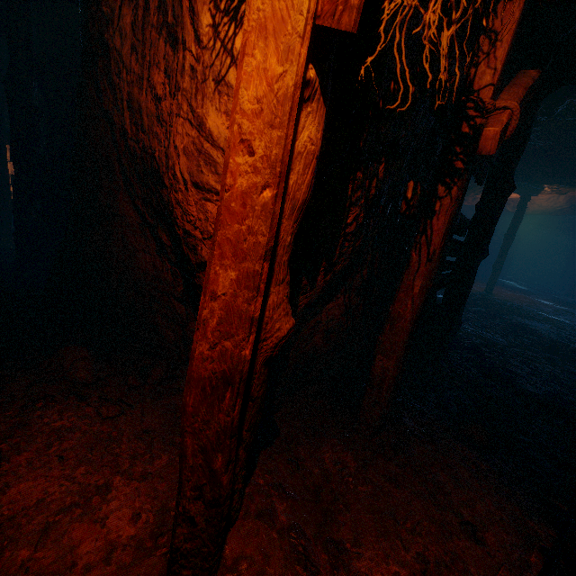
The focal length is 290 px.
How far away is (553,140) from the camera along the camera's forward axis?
7082 mm

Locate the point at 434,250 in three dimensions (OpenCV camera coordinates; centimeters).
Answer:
(121, -31, 239)

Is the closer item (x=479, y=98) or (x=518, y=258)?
(x=479, y=98)

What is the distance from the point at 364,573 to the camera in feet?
5.83

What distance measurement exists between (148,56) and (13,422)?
3.15 m

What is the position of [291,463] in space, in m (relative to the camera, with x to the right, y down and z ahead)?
(0.03, 1.50, 2.46)

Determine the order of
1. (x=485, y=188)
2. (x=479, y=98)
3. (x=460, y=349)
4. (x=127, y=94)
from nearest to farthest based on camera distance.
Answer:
(x=479, y=98) < (x=127, y=94) < (x=485, y=188) < (x=460, y=349)

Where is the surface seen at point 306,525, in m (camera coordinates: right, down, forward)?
(0.13, 1.63, 1.97)

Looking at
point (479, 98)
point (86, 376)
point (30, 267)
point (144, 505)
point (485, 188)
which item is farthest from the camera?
point (30, 267)

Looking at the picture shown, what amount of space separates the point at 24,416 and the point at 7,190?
6.36 m

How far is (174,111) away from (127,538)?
2927 millimetres

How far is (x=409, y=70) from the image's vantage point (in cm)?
192

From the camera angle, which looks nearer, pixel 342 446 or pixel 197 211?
pixel 197 211

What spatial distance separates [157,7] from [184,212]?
1.74 meters

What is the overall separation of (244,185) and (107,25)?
131 inches

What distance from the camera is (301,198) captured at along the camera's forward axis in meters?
1.23

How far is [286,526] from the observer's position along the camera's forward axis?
189 cm

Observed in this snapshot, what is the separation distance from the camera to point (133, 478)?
80.0 inches

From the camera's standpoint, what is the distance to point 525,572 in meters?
1.88

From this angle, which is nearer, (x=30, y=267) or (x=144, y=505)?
(x=144, y=505)

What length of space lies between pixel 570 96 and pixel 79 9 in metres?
7.91

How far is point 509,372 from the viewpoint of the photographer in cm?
488

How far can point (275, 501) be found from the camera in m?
2.04
